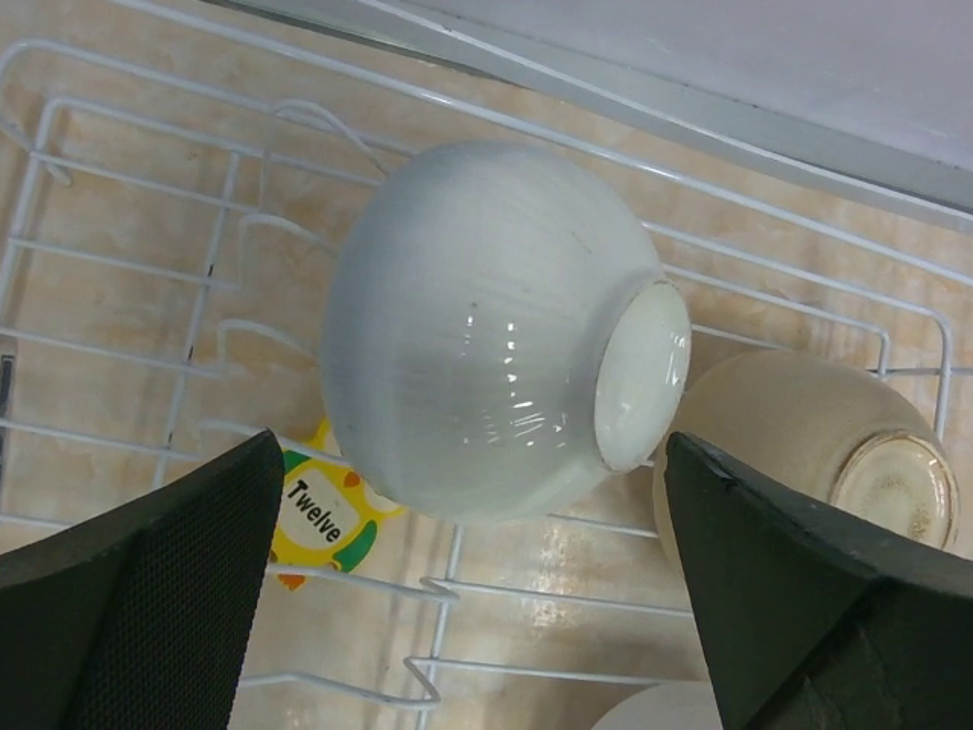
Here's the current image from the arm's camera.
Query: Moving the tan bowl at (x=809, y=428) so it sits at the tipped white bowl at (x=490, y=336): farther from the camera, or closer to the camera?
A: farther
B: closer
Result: B
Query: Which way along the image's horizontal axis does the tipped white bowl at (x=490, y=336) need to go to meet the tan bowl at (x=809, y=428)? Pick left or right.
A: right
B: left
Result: A
